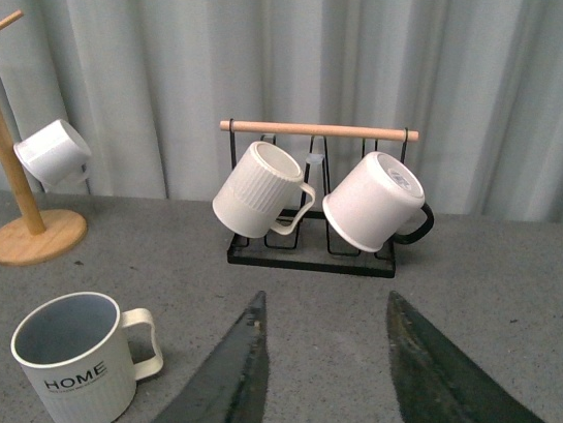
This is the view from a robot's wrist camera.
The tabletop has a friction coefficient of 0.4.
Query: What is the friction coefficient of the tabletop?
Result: The tabletop's friction coefficient is 0.4.
Query: Please report the distance between the lens and the cup at (74, 360). Measure in inches.
Result: About 12.1 inches
Query: Which has the lower depth value, the surface at (186, 314) or the surface at (539, 216)?
Result: The surface at (186, 314)
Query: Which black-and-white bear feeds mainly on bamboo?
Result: The giant panda feeds mainly on bamboo.
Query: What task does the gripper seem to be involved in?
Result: Hanging or sorting mugs
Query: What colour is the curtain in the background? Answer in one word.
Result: Grey
Query: Let me know the depth of the surface at (71, 168). Measure in inches.
Result: About 22.1 inches
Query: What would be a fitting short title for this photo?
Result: Mugs and drying rack
